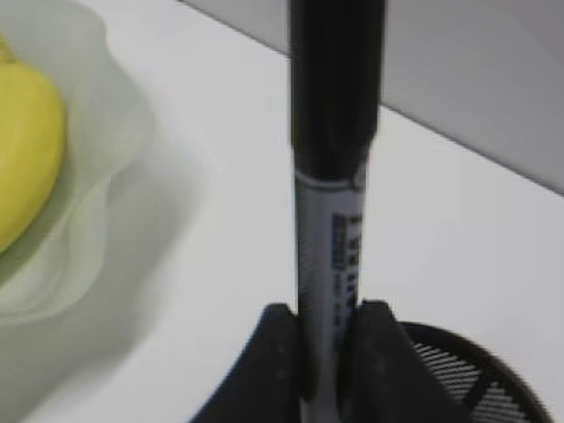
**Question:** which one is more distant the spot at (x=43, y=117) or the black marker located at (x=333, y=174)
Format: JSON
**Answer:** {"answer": "spot at (x=43, y=117)"}

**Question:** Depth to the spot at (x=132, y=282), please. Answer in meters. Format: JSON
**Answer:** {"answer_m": 0.290}

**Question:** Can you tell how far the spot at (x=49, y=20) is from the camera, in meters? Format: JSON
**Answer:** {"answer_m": 0.335}

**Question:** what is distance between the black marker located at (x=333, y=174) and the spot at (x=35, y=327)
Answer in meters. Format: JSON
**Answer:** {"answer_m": 0.223}

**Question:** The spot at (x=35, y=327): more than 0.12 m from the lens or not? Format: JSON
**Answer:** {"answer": true}

